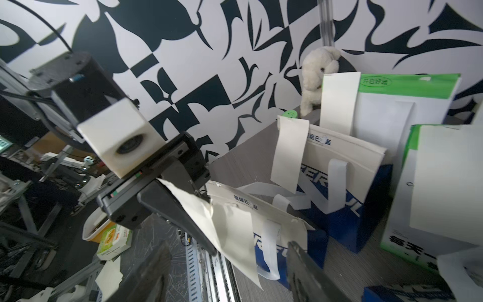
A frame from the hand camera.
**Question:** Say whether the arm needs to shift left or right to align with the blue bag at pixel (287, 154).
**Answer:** Right.

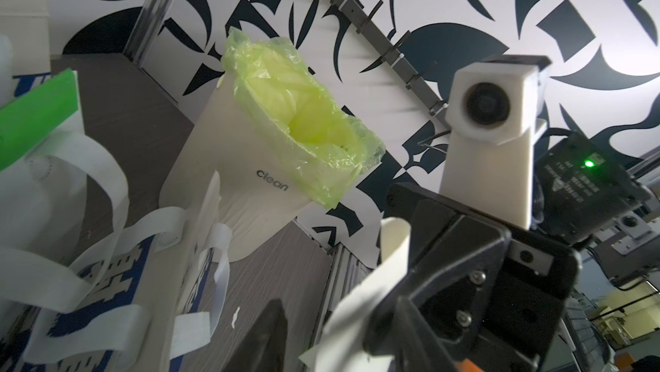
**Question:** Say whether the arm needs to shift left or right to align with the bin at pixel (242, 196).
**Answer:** Left.

